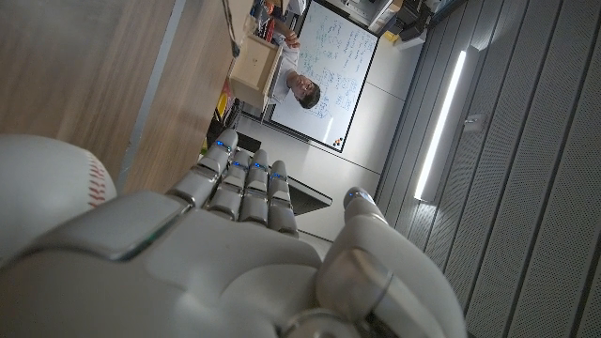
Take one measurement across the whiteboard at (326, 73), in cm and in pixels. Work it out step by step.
Physical size ≈ 114.2 cm
Opposite edges: (305, 135), (345, 19)
Size in pixels = √((345 − 305)² + (135 − 19)²) = 123 px
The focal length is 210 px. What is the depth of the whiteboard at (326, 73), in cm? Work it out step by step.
Distance = focal length × physical size / size in pixels = 210 × 114.2 / 123 = 195.0 cm
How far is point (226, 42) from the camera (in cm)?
42.5
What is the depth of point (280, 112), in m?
1.97
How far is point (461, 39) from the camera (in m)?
1.93
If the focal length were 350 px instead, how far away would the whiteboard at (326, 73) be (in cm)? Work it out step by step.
Distance = focal length × physical size / size in pixels = 350 × 114.2 / 123 = 325.0 cm
